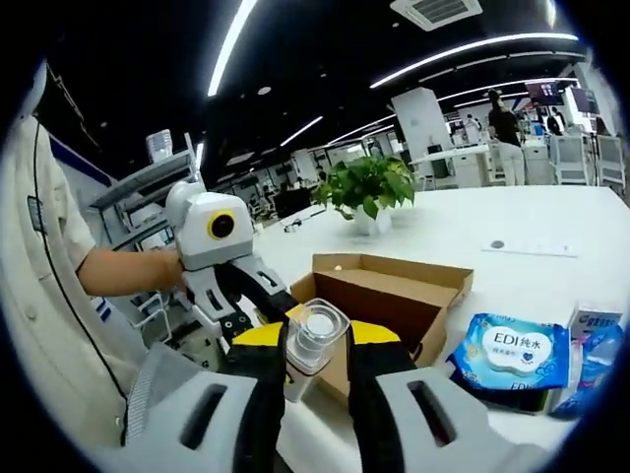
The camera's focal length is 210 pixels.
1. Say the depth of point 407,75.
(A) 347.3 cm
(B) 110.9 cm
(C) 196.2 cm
(A)
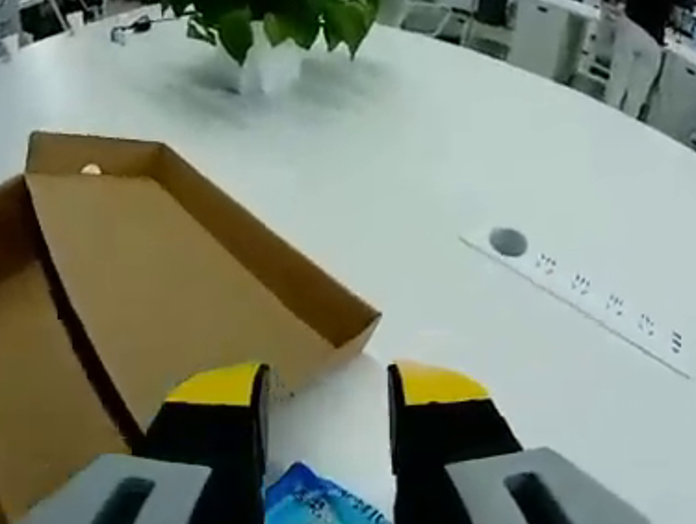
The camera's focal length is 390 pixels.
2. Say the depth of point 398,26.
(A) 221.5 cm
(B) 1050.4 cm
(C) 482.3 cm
(A)
